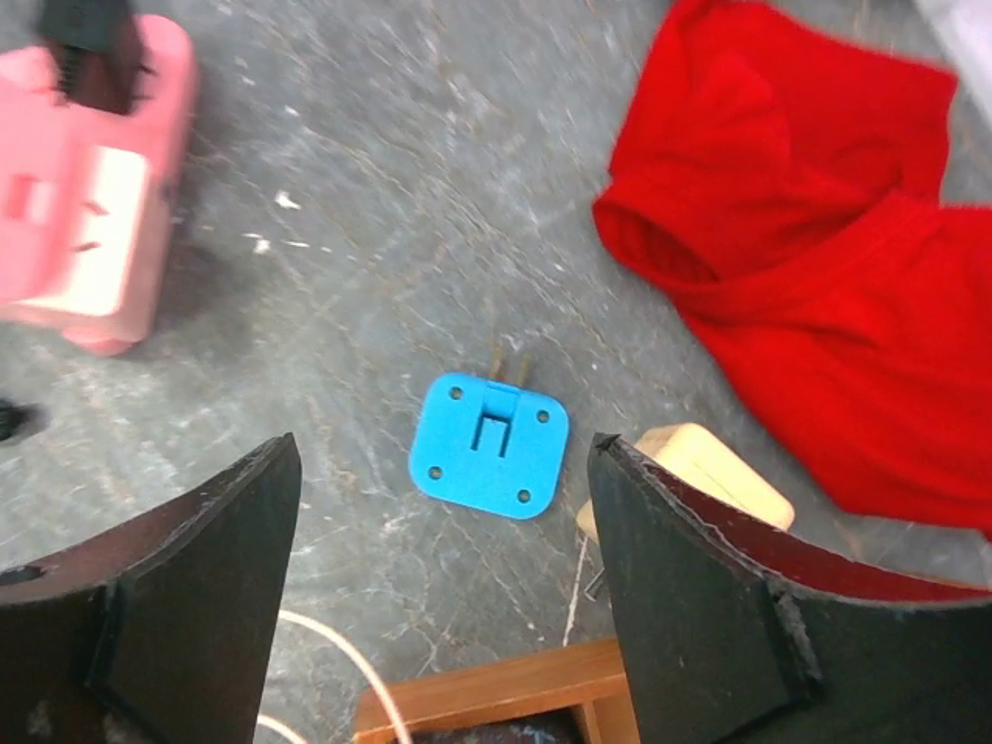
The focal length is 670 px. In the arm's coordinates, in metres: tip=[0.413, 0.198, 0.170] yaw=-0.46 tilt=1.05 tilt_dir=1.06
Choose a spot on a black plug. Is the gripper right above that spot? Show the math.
Black plug: at (86, 30)
Going straight down, the gripper lands at: (417, 466)
Gap right in the picture: about -0.125 m
Gap up in the picture: about 0.153 m
Picture right, in the arm's axes = (cos(yaw), sin(yaw)) = (cos(-0.46), sin(-0.46)) = (0.896, -0.444)
Picture up, in the arm's axes = (-sin(yaw), cos(yaw)) = (0.444, 0.896)
Move = gap right * picture right + gap up * picture up = -0.125 * (0.896, -0.444) + 0.153 * (0.444, 0.896) = (-0.044, 0.193) m
Goal = tip + move = (0.413, 0.198) + (-0.044, 0.193) = (0.369, 0.391) m
Length of the move = sqrt((-0.044)^2 + 0.193^2) = 0.198 m
Lined up (within 0.02 m)? 0.198 >= 0.02, so no
